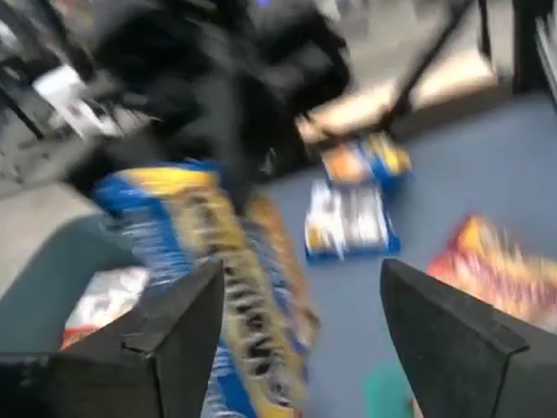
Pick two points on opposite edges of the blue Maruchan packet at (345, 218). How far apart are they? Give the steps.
Physical size ≈ 10.0 cm
Opposite edges: (306, 223), (386, 214)
Size in pixels = √((386 − 306)² + (223 − 214)²) = 81 px
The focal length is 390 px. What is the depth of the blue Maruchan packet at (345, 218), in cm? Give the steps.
Depth = focal length × physical size ÷ size in pixels = 390 × 10.0 ÷ 81 = 48.1 cm
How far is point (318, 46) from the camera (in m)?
0.212
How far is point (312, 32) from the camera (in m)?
0.206
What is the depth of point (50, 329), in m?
0.531
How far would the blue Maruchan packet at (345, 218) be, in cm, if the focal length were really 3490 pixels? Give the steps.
Depth = focal length × physical size ÷ size in pixels = 3490 × 10.0 ÷ 81 = 430.9 cm
